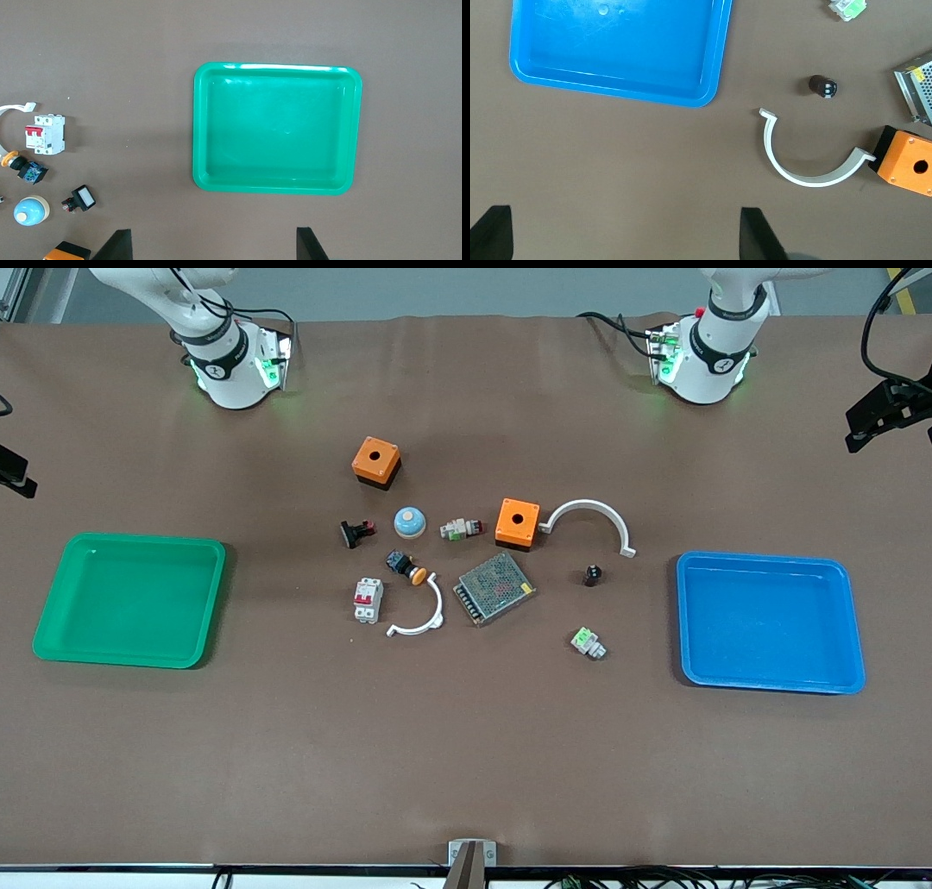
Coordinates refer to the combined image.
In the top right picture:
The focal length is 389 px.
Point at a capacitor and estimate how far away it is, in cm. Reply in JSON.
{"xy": [822, 86], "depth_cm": 57.8}
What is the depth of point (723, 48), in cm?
61.5
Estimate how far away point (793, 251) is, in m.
0.67
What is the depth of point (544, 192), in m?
0.68
